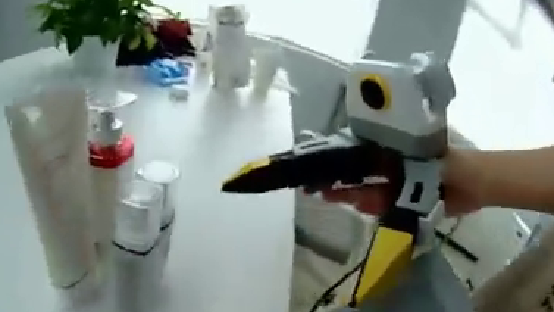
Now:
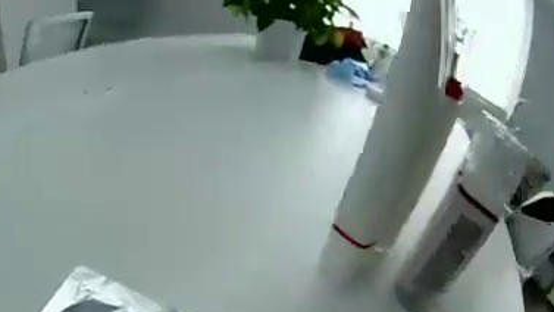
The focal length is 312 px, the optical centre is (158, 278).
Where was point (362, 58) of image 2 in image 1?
[187, 46]
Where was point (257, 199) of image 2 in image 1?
[22, 256]
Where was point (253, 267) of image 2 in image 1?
[14, 311]
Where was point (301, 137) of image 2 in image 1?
hidden
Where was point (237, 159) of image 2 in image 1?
[14, 222]
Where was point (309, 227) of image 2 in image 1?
hidden
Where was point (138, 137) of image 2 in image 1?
out of view
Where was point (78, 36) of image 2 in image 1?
out of view
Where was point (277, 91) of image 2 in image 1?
hidden
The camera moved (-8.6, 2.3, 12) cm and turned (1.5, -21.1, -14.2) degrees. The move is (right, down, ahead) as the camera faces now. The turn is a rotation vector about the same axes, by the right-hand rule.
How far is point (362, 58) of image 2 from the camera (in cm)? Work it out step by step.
Same point in image 1: (187, 46)
Lens distortion: too large to triangulate
Depth: about 83.7 cm
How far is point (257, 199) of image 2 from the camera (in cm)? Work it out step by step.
Same point in image 1: (22, 256)
Lens distortion: too large to triangulate
Depth: about 21.1 cm
